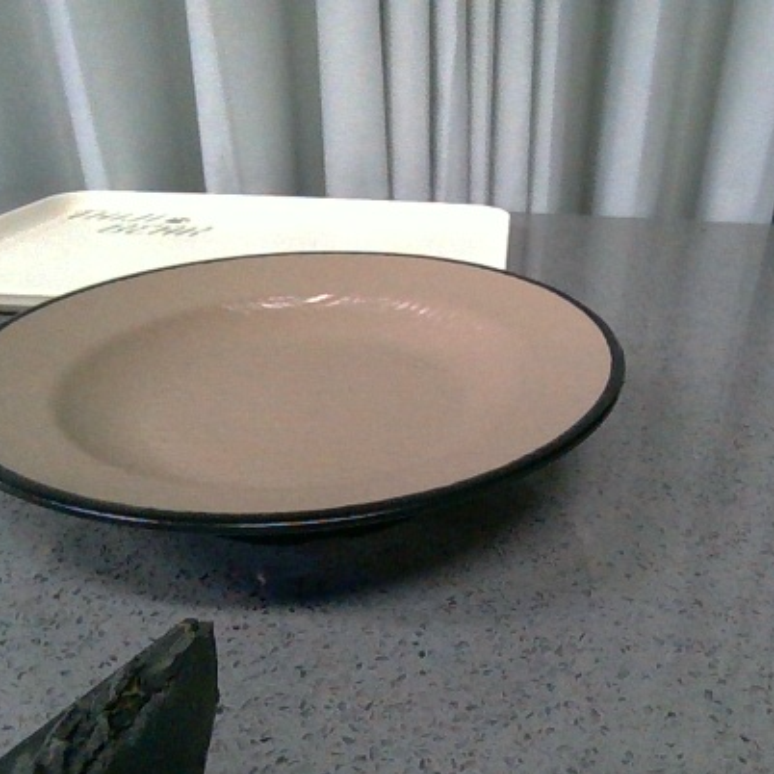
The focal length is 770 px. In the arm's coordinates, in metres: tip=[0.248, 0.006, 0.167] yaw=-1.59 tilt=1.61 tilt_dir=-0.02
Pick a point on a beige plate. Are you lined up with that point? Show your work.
Beige plate: at (280, 393)
Spot straight below the gripper: below the image
Error right in the image ≈ -0.076 m
Error up in the image ≈ 0.200 m
Image right, in the arm's axes = (cos(yaw), sin(yaw)) = (cos(-1.59), sin(-1.59)) = (-0.019, -1.000)
Image up, in the arm's axes = (-sin(yaw), cos(yaw)) = (1.000, -0.019)
Move = error right · image right + error up · image up = -0.076 · (-0.019, -1.000) + 0.200 · (1.000, -0.019) = (0.201, 0.072) m
New position = tip + move = (0.248, 0.006) + (0.201, 0.072) = (0.449, 0.078) m
Length of the move = √(0.201² + 0.072²) = 0.214 m
Lined up (within 0.02 m)? 0.214 ≥ 0.02, so no
